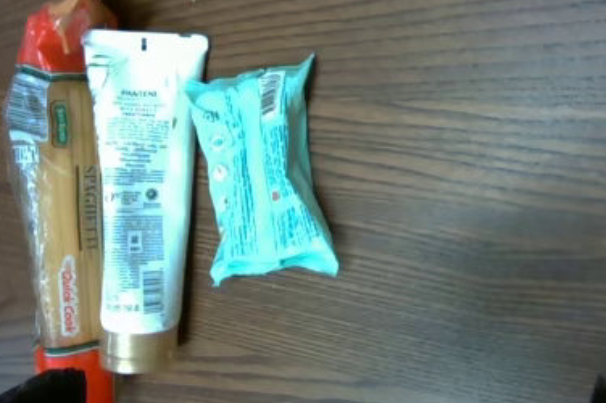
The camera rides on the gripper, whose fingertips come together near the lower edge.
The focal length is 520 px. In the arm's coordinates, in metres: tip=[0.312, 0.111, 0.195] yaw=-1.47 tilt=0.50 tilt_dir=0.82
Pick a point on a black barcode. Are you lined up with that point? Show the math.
Black barcode: at (152, 274)
Going straight down, the gripper lands at: (461, 250)
Offset right in the image ≈ -0.182 m
Offset up in the image ≈ -0.021 m
Image right, in the arm's axes = (cos(yaw), sin(yaw)) = (cos(-1.47), sin(-1.47)) = (0.101, -0.995)
Image up, in the arm's axes = (-sin(yaw), cos(yaw)) = (0.995, 0.101)
Move = offset right * image right + offset up * image up = -0.182 * (0.101, -0.995) + (-0.021) * (0.995, 0.101) = (-0.039, 0.179) m
Target = tip + move = (0.312, 0.111) + (-0.039, 0.179) = (0.273, 0.290) m
Distance to move = sqrt((-0.039)^2 + 0.179^2) = 0.183 m
Lined up (within 0.02 m)? 0.183 >= 0.02, so no
